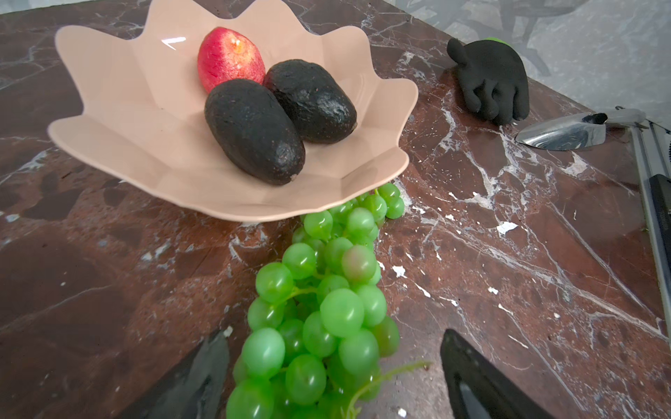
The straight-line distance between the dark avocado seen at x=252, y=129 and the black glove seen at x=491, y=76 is 15.3 inches.
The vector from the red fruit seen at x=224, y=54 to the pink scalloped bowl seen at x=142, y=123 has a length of 3.2 inches.
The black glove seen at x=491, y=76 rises 1.5 inches from the table.
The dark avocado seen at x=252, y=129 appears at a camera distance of 6.4 inches.
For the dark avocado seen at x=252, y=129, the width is 2.0 inches.
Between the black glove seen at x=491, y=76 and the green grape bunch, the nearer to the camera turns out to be the green grape bunch.
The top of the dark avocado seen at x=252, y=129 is 2.4 inches above the table.
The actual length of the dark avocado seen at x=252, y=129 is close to 3.3 inches.
